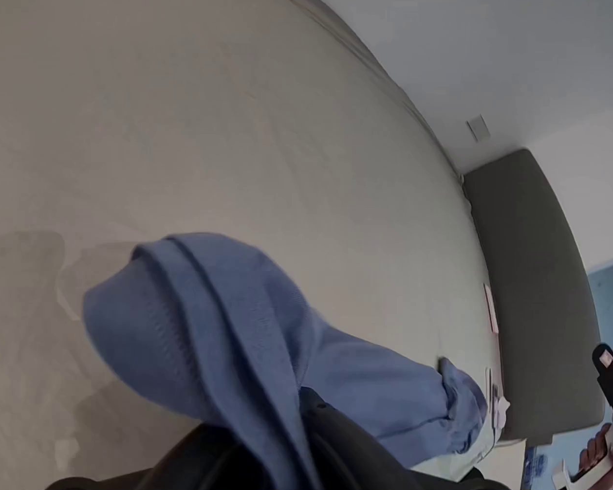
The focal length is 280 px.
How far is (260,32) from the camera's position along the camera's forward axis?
38.7 cm

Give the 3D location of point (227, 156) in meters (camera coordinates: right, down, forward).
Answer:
(-0.069, -0.080, 0.232)

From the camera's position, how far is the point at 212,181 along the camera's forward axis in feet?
0.69

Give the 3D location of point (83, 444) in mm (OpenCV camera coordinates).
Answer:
(-117, 105, 87)

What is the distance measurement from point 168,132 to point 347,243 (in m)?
0.22

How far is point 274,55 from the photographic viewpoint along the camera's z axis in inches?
14.92

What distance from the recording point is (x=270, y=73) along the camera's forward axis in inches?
13.56

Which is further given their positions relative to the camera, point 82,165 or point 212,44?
point 212,44

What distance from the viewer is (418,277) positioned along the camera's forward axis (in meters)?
0.46

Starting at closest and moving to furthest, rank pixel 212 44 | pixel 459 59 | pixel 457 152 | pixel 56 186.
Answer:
pixel 56 186, pixel 212 44, pixel 459 59, pixel 457 152

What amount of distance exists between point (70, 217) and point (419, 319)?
44.8 centimetres

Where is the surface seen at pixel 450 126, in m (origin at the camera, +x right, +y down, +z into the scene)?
(0.804, -0.667, 1.339)

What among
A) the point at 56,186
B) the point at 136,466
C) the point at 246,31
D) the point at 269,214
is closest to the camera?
the point at 136,466

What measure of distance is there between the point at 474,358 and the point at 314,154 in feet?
2.24

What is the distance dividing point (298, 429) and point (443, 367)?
17.25 inches

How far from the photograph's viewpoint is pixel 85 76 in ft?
0.49

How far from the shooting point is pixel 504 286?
1128 millimetres

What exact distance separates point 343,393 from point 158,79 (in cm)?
33.1

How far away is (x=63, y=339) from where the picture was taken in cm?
10.2

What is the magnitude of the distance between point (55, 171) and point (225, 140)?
149mm

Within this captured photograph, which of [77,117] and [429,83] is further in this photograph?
[429,83]

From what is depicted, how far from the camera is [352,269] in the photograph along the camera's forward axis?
1.014ft
